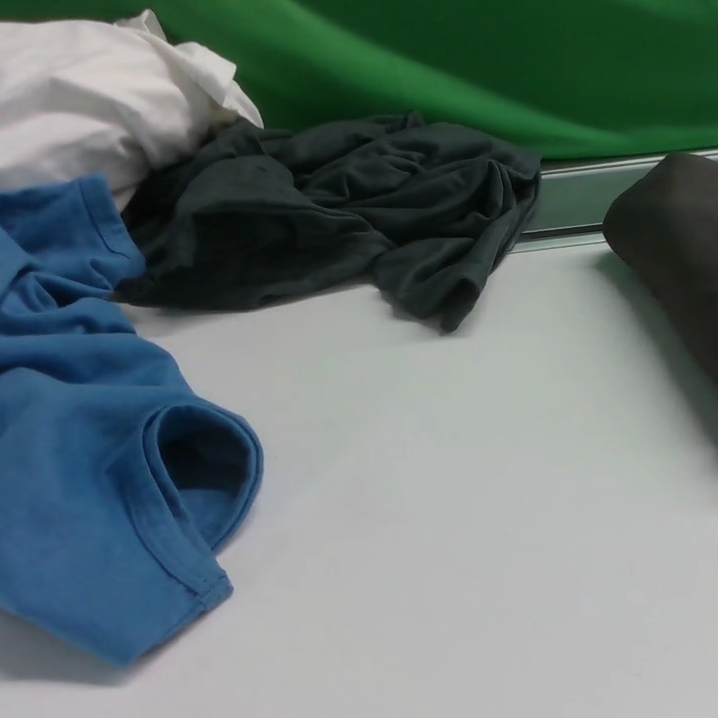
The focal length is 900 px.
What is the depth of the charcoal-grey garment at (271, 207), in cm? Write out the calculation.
Actual size ≈ 22.9 cm
Opposite edges: (134, 196), (520, 229)
Size in the image = sqrt((520 - 134)^2 + (229 - 196)^2) = 387 px
Depth = focal length * actual size / size in the image = 900 * 22.9 / 387 = 53.3 cm
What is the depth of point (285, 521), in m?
0.361
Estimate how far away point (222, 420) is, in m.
0.362
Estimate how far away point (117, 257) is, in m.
0.478
